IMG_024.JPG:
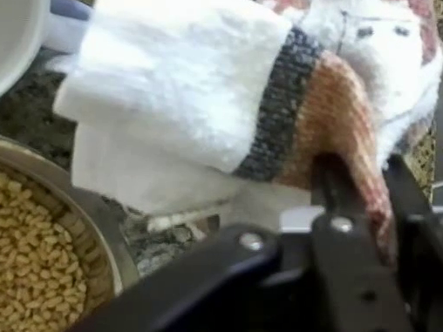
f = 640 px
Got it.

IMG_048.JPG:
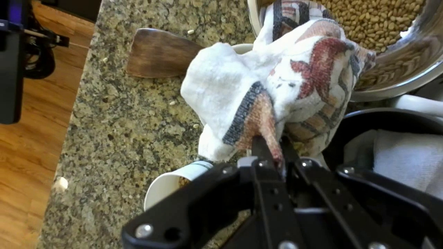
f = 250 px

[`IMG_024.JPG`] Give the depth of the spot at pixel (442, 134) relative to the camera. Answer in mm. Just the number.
721
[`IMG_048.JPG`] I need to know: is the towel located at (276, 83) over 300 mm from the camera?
No.
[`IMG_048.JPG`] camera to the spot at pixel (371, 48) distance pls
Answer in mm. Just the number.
336
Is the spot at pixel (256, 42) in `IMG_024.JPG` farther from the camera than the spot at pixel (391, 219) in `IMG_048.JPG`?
Yes.
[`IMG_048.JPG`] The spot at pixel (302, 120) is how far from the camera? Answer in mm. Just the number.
160
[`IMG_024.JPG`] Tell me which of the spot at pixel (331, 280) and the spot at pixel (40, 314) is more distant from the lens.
spot at pixel (40, 314)
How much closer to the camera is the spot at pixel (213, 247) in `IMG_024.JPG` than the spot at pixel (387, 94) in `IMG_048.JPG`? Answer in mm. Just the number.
172
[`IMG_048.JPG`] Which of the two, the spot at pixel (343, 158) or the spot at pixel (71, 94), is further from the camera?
spot at pixel (71, 94)
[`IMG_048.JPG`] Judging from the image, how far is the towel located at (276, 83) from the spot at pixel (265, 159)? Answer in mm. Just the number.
52
